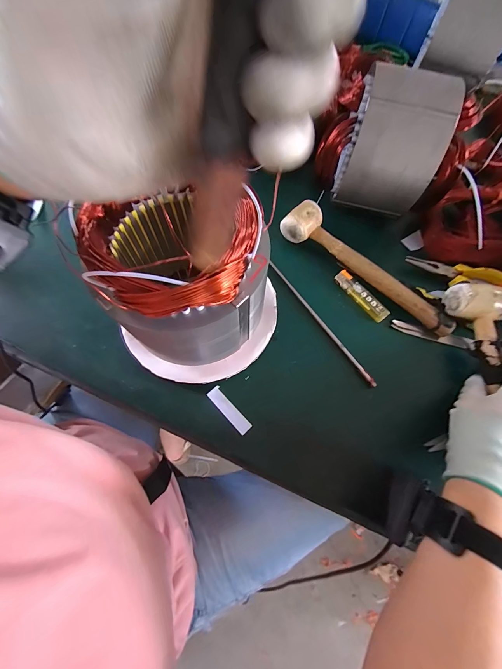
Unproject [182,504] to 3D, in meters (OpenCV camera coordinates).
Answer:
(-0.112, 0.278, 0.455)

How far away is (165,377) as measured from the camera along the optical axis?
33.1 cm

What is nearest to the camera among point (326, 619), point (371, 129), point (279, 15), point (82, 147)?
point (279, 15)

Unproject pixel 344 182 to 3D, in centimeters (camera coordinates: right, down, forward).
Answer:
(12.5, -20.3, 37.0)

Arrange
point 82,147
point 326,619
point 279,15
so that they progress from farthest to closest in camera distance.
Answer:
point 326,619
point 82,147
point 279,15

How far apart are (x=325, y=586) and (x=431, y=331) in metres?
1.007

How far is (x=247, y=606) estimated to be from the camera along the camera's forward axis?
0.985 m

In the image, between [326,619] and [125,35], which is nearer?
[125,35]

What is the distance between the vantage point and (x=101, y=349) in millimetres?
354

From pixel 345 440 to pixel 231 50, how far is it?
1.114 feet

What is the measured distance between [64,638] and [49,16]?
279 mm

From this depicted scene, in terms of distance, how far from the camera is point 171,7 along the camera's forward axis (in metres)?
0.087

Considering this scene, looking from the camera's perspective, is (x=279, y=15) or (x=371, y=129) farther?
(x=371, y=129)

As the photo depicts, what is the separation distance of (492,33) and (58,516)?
0.803 meters

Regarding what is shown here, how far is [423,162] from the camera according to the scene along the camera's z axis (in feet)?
1.082

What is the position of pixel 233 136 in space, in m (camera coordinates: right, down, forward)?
(-0.007, -0.077, 0.108)

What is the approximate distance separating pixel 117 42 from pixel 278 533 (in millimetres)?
540

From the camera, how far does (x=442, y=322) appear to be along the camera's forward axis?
13.99 inches

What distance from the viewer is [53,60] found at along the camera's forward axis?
0.272 ft

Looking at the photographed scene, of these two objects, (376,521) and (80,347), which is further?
(80,347)

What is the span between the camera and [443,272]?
39.4 centimetres

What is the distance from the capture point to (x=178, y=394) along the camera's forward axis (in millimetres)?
334

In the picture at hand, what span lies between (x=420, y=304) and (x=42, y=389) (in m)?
0.848
